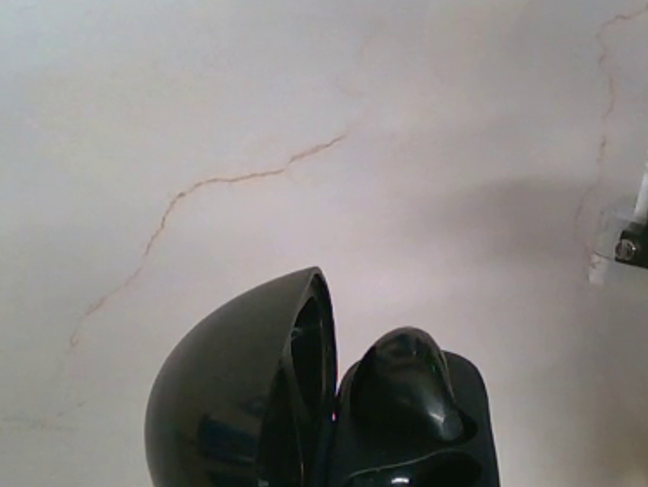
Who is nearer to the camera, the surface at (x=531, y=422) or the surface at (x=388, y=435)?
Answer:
surface at (x=388, y=435)
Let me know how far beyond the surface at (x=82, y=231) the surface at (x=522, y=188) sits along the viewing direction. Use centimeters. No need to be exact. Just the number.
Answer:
5
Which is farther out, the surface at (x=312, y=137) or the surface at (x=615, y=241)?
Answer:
surface at (x=312, y=137)
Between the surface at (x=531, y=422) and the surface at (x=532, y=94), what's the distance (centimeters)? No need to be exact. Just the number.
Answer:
16
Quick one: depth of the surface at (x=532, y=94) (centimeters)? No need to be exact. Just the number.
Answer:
31
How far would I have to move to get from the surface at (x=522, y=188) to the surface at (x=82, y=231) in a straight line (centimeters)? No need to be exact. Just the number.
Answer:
17
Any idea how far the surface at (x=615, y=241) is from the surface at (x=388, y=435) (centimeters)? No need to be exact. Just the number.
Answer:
12
